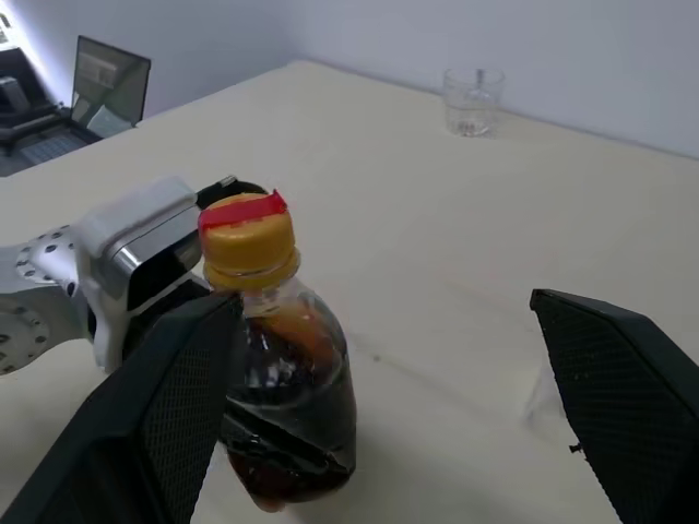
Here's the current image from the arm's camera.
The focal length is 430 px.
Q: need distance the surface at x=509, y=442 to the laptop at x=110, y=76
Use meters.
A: 1.039 metres
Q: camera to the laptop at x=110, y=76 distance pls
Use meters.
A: 0.926 metres
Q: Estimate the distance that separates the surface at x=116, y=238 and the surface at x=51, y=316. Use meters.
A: 0.103 metres
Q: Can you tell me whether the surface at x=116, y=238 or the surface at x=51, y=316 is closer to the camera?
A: The surface at x=116, y=238
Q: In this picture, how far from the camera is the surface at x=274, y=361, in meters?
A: 0.153 metres
